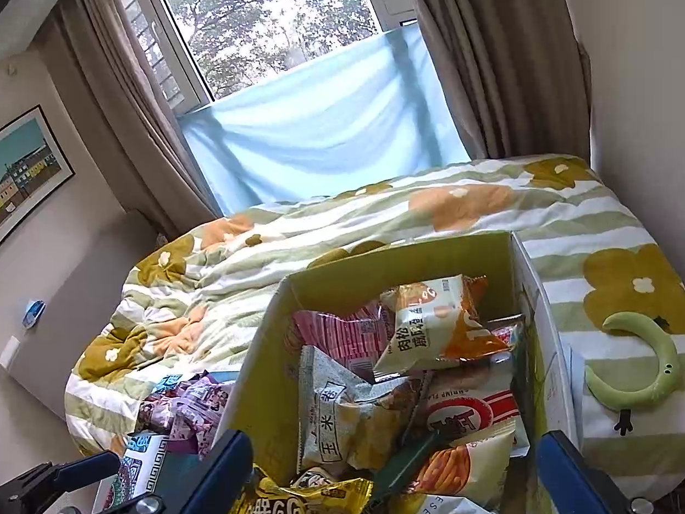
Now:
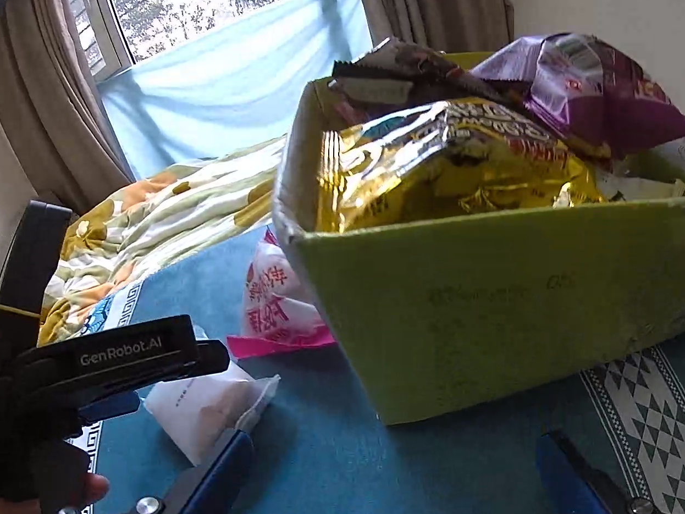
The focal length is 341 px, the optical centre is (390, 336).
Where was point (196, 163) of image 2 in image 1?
[275, 207]
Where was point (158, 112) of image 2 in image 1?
[240, 150]
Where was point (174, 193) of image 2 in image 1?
[247, 244]
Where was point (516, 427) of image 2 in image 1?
out of view
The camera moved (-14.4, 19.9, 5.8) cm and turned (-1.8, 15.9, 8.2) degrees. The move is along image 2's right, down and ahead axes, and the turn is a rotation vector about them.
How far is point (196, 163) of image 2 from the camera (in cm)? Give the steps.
In image 1: (275, 207)
Lens distortion: too large to triangulate
Estimated depth ≈ 105.2 cm
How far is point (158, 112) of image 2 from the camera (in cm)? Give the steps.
In image 1: (240, 150)
Lens distortion: too large to triangulate
Estimated depth ≈ 98.3 cm
